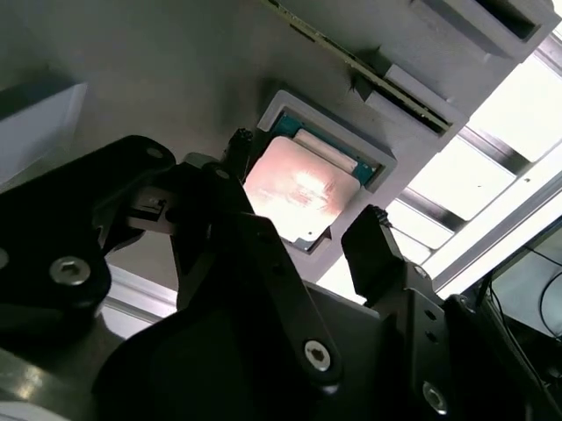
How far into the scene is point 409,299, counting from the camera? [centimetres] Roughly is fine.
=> 10 centimetres
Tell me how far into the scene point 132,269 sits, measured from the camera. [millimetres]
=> 198 millimetres
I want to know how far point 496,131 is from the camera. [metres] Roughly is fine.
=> 0.15 metres
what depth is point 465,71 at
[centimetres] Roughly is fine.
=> 13 centimetres
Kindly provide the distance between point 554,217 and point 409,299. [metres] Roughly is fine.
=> 0.13 metres
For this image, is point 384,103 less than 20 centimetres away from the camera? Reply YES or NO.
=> YES
